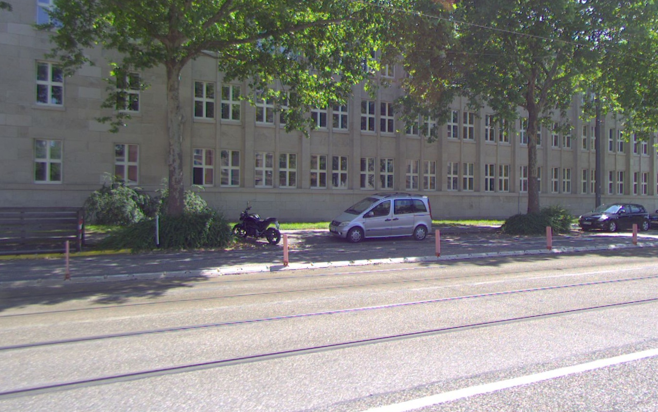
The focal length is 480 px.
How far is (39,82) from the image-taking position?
92.8 feet

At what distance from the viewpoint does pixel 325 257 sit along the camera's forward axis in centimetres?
1087

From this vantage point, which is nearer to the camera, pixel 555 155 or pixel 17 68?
pixel 17 68

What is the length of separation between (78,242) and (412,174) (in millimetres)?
21601

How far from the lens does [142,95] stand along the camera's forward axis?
81.5 feet

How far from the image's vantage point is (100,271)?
917 centimetres

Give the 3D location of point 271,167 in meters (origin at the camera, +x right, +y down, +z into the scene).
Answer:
(-3.29, -2.14, 27.83)

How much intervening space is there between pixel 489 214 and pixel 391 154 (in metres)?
7.70

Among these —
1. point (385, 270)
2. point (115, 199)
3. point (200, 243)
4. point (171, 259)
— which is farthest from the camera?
point (115, 199)

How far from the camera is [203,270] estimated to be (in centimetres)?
933

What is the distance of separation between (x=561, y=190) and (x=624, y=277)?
30.8 m

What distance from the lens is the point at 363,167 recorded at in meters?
30.1

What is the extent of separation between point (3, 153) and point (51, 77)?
156 inches

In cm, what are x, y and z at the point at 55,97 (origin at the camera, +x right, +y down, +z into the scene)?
(-1284, -491, 2359)

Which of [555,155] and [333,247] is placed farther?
[555,155]

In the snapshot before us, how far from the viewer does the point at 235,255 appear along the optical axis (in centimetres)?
1199

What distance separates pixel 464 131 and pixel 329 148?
1061 cm

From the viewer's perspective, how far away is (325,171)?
95.1ft

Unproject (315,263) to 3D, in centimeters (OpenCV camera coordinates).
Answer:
(-25, 116, 1005)

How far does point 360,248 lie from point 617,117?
36.3 meters

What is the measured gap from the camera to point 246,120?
26.8 metres

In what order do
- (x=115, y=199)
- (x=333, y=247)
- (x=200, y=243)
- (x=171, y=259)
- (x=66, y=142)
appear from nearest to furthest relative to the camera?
1. (x=171, y=259)
2. (x=333, y=247)
3. (x=200, y=243)
4. (x=115, y=199)
5. (x=66, y=142)
